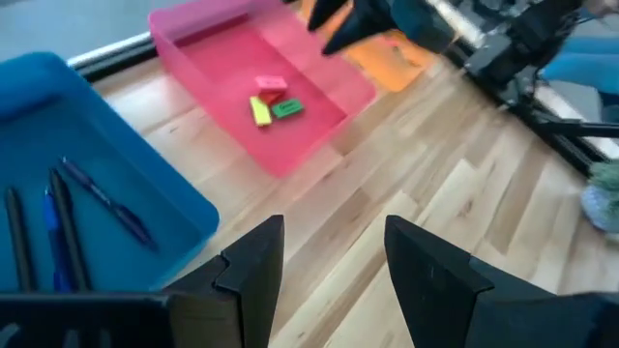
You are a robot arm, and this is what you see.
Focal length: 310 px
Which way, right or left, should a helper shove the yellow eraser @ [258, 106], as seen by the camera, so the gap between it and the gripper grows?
Left.
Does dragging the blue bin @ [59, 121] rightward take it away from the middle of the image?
No.
